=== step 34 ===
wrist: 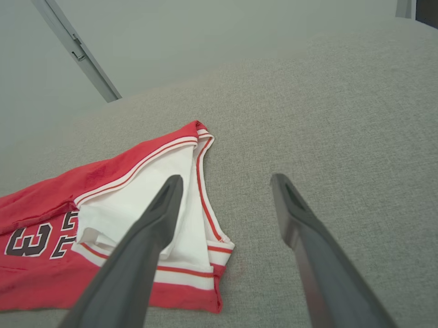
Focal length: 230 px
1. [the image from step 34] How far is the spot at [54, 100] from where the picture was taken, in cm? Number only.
86.3
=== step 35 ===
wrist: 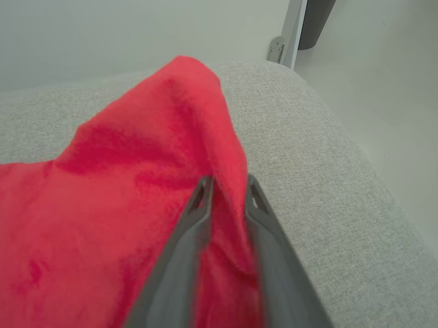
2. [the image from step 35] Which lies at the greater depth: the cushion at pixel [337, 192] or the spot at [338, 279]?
cushion at pixel [337, 192]
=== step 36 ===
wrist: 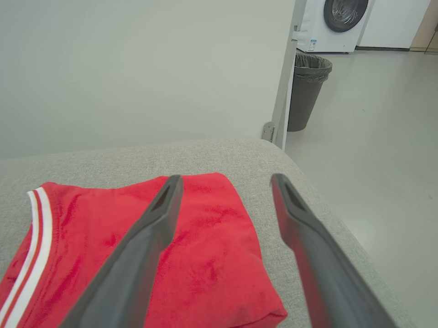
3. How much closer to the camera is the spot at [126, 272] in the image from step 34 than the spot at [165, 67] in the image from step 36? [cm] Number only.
46.2
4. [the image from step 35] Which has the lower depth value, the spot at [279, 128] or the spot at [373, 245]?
spot at [373, 245]
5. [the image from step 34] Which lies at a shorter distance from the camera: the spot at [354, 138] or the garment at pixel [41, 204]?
spot at [354, 138]
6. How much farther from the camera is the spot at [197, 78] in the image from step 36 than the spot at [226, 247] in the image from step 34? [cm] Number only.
37.2
